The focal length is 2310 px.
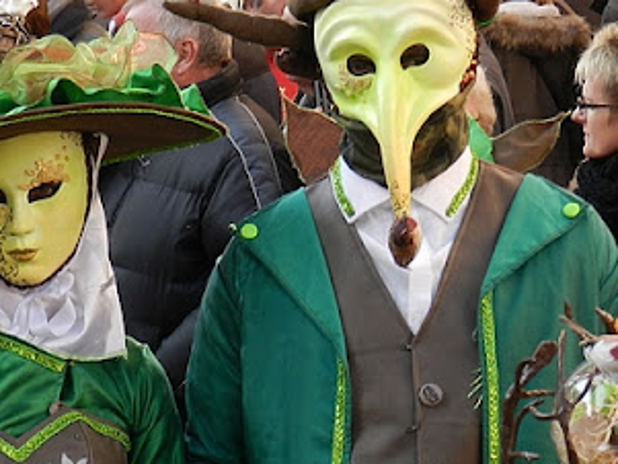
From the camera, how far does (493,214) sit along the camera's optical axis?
3.60 m

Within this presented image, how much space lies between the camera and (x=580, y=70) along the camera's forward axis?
5756 millimetres

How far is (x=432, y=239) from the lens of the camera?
3.58 metres

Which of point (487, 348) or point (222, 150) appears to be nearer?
point (487, 348)

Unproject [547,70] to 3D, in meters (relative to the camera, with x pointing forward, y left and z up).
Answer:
(6.83, -0.70, 0.47)

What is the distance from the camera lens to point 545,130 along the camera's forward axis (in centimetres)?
469

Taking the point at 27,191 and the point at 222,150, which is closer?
the point at 27,191

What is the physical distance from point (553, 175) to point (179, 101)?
2.94 metres

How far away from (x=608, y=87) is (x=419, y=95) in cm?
219

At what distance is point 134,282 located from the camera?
5569 mm

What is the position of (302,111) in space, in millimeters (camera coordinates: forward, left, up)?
(4699, 13, 244)

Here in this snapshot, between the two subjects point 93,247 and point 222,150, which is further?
point 222,150

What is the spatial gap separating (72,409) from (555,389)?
0.81 m

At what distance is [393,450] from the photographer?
349 centimetres

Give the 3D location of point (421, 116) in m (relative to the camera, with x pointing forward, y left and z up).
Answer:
(3.52, -0.17, 0.18)

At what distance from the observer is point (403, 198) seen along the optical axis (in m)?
3.46

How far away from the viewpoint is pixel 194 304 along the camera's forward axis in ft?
18.3

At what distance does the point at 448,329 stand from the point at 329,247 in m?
0.24

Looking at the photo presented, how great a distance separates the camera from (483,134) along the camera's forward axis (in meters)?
4.29

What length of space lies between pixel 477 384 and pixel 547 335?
13cm

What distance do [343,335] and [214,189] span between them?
2078 millimetres
